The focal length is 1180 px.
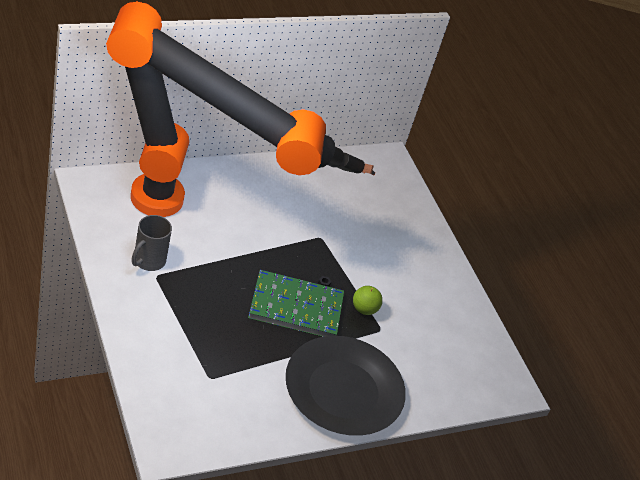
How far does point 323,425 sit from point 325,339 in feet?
0.77

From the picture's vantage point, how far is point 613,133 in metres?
4.93

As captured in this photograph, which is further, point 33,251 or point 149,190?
point 33,251

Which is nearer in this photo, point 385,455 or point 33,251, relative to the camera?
point 385,455

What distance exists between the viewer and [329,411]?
252.1 centimetres

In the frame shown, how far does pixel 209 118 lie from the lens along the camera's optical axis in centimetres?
290.7

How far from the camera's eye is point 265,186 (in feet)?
9.75

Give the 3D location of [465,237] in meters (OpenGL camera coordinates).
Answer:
(0.530, 0.009, -4.288)

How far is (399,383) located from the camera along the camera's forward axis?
102.14 inches

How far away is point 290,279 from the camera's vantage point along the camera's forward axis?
8.988 ft

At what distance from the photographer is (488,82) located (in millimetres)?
4992

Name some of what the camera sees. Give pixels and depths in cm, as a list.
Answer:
- book [296,304]: 269.0 cm
- mug [152,243]: 262.9 cm

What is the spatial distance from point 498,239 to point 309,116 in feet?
6.29

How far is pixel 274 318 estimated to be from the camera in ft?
8.68

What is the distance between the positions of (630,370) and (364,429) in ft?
5.88

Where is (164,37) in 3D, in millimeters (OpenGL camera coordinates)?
(-331, 432, -2507)

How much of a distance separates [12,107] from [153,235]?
1766 millimetres

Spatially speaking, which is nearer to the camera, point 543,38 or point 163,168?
point 163,168
